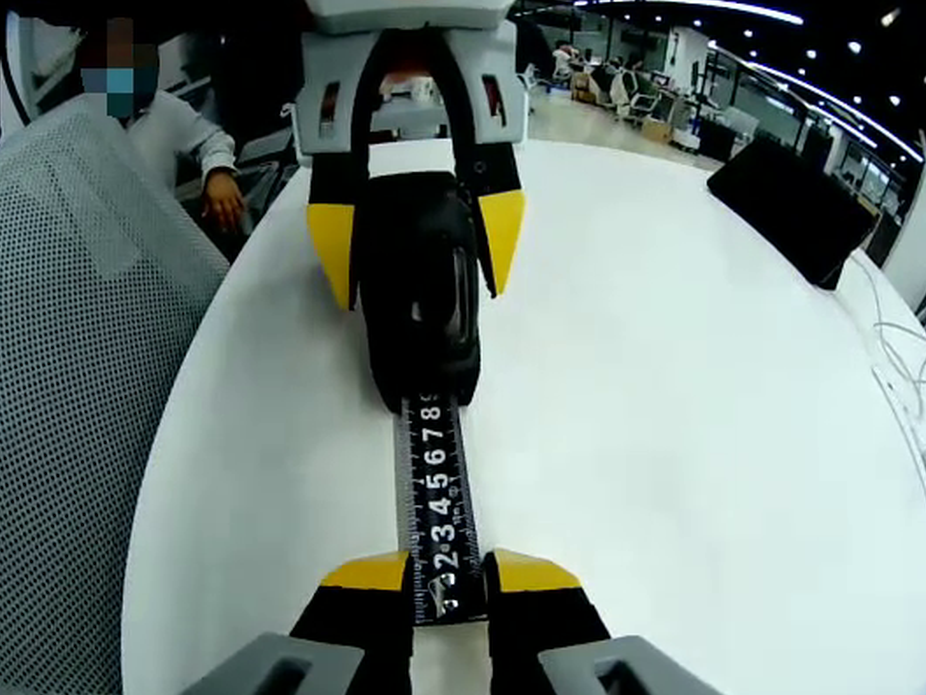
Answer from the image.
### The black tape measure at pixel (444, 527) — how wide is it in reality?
0.021 meters

